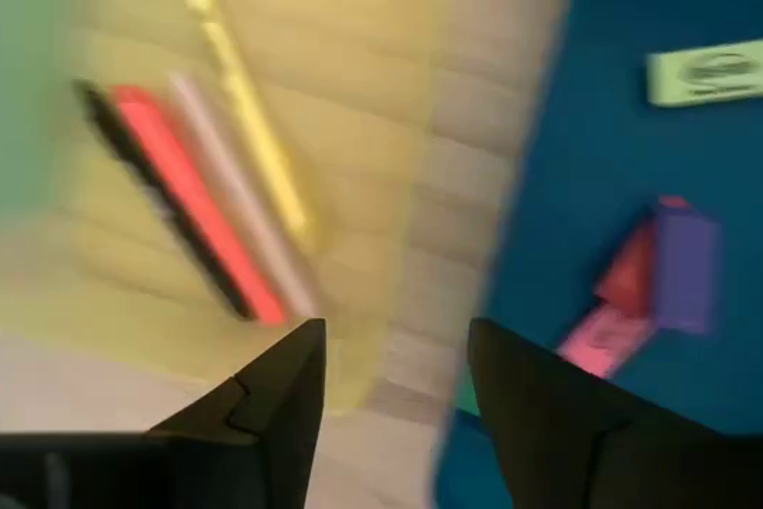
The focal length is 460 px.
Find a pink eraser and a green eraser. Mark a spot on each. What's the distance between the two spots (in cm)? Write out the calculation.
Pink eraser: at (611, 332), depth ~ 19.4 cm
Green eraser: at (746, 69), depth ~ 18.1 cm
Difference across the image ~ 11.7 cm
Depth difference = 19.4 - 18.1 = 1.3 cm
Total distance = sqrt(difference across the image**2 + depth difference**2) = sqrt(11.7**2 + 1.3**2) = 11.8 cm
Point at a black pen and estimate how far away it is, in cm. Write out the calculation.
Pixel: (125, 146)
Opposite edges: (78, 81), (246, 319)
Size in the image = sqrt((246 - 78)**2 + (319 - 81)**2) = 291 px
Physical size ~ 14.9 cm
Depth = focal length * physical size / size in the image = 460 * 14.9 / 291 = 23.6 cm
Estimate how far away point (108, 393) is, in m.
0.245
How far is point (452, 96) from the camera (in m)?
0.208
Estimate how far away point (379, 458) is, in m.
0.224
